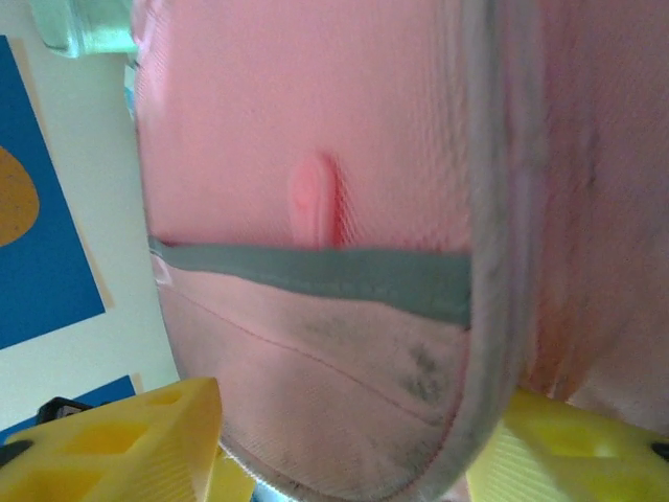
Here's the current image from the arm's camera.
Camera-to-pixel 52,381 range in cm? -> 64.5 cm, roughly.
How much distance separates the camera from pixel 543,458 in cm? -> Around 6.1 cm.
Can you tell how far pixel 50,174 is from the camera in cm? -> About 59.2 cm from the camera.
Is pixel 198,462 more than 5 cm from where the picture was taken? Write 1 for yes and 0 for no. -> 1
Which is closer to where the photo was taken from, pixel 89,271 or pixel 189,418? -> Going with pixel 189,418.
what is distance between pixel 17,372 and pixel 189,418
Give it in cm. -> Just about 71.6 cm.
